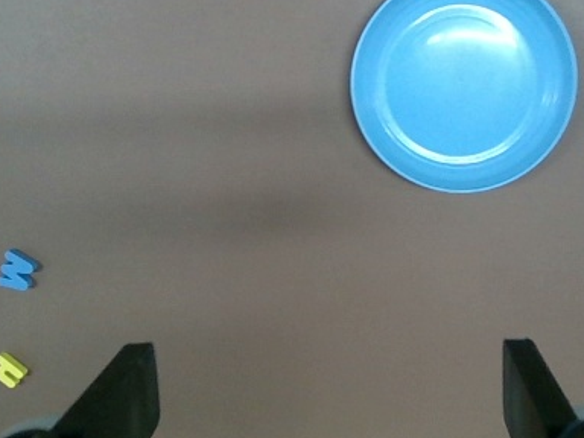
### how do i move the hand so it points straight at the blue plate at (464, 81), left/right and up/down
Move 100 mm to the right and 65 mm up to align with the blue plate at (464, 81).

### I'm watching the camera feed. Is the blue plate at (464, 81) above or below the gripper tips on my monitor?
The blue plate at (464, 81) appears above the gripper tips in the picture.

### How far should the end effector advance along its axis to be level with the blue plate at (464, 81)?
378 mm or so.

